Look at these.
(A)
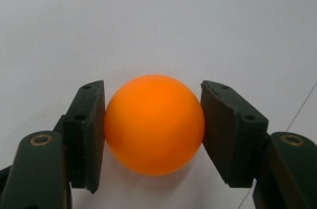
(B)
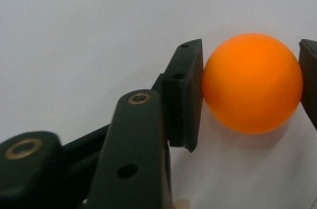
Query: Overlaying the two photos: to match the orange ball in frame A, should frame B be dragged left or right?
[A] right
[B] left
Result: [B]
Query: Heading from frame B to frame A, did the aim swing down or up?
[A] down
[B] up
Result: [B]
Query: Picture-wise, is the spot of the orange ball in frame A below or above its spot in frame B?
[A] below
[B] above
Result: [A]
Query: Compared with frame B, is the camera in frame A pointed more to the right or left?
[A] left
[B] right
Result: [B]
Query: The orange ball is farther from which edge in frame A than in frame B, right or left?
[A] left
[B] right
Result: [B]
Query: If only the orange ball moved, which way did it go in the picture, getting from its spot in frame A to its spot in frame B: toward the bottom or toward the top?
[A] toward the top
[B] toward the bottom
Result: [A]
